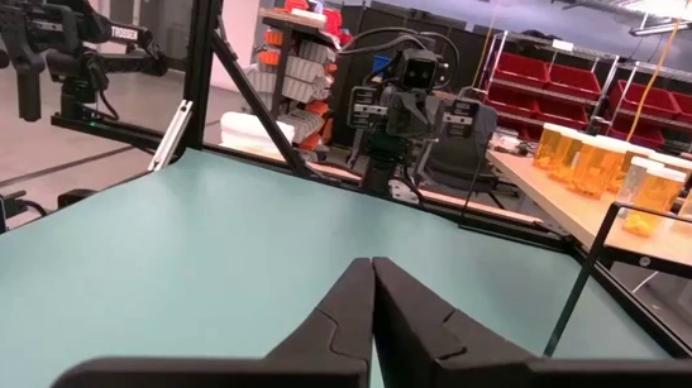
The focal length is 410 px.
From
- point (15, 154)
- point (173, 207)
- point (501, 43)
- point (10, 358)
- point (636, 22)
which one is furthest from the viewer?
point (636, 22)

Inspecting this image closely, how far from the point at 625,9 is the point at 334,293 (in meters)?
5.400

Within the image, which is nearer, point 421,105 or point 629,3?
point 421,105

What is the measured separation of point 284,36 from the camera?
2.661 meters

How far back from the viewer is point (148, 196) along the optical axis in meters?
0.549

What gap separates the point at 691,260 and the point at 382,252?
0.320 meters

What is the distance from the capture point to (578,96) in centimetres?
381.3

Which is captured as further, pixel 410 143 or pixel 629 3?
pixel 629 3

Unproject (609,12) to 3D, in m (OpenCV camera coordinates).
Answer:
(2.694, -1.867, 4.283)

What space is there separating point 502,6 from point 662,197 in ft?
15.133

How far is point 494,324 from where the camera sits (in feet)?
1.471

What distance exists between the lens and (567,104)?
3.872 m

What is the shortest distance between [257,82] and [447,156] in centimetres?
162.6

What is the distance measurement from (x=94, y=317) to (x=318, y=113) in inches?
122.82

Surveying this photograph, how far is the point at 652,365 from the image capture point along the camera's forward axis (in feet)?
0.113

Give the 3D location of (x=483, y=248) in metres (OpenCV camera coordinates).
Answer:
(0.221, 0.088, 0.663)

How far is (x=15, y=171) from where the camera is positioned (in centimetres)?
225.0

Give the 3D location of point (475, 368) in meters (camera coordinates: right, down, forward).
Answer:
(0.015, 0.020, 0.047)

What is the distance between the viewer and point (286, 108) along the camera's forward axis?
3017 mm

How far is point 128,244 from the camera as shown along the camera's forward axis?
0.423m

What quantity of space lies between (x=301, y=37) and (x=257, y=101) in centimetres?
229.2

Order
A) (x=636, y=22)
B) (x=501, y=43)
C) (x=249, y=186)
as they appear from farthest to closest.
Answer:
(x=636, y=22) → (x=501, y=43) → (x=249, y=186)

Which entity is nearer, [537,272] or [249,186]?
[537,272]
